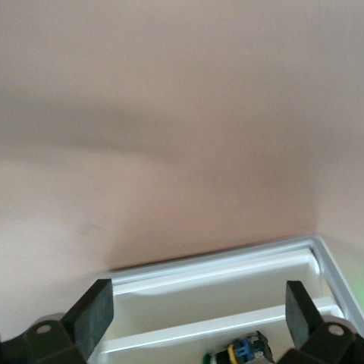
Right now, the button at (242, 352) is 210 mm from the gripper tips.
